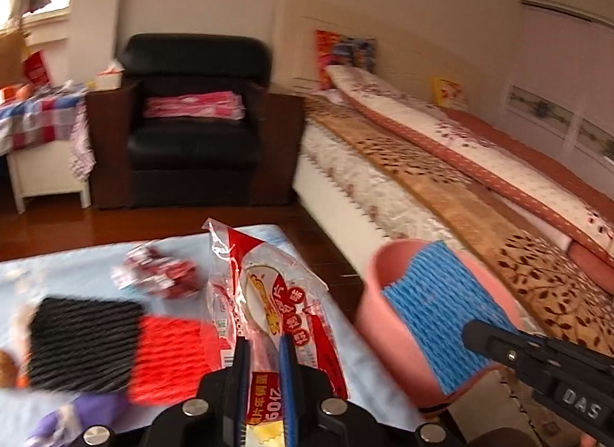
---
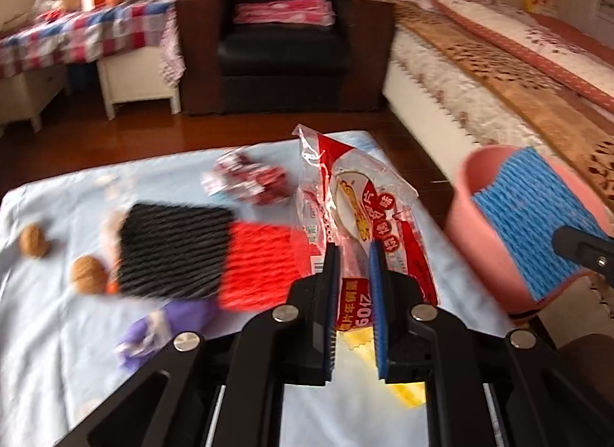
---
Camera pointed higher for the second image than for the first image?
no
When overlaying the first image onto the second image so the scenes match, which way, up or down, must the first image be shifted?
up
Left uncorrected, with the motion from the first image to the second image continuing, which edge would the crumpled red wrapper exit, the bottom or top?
top
